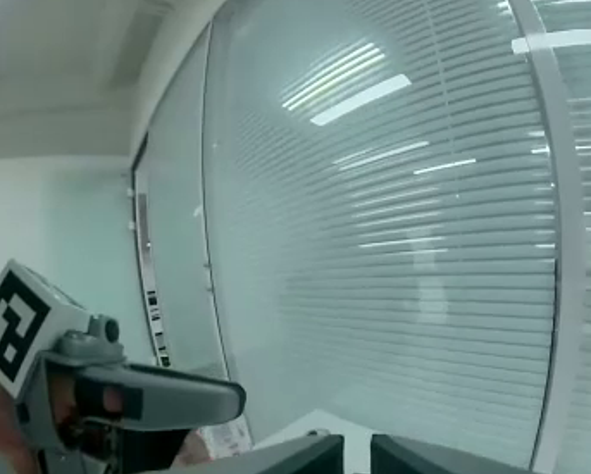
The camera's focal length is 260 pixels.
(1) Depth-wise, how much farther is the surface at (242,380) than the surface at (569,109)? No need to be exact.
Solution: 69 cm
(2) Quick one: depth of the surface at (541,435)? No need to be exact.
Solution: 19 cm
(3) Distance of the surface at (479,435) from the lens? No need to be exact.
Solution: 30 cm
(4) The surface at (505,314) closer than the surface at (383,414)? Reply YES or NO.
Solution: YES
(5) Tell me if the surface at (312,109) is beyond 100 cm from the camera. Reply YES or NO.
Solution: NO
